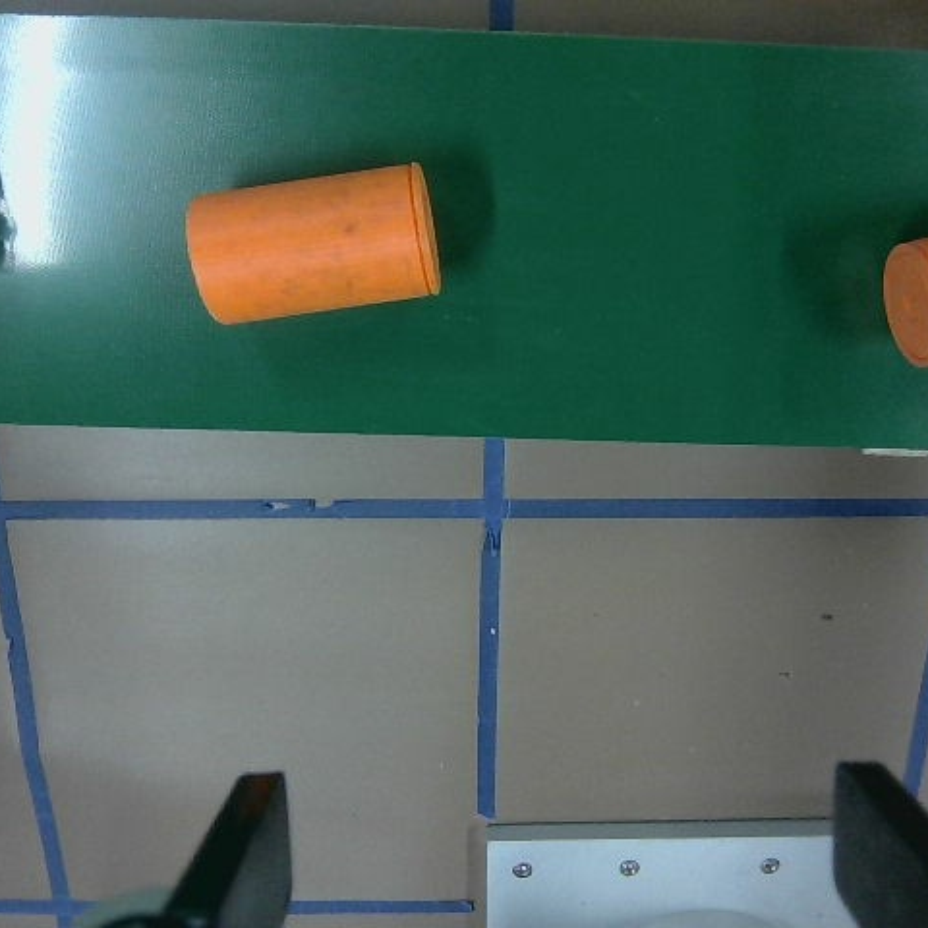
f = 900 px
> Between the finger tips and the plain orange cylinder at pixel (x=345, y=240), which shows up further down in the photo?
the finger tips
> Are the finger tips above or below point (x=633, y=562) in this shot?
below
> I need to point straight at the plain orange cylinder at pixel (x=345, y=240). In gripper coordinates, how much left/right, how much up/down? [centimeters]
left: 6.0, up: 11.6
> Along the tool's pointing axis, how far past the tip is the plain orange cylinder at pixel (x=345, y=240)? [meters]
0.152
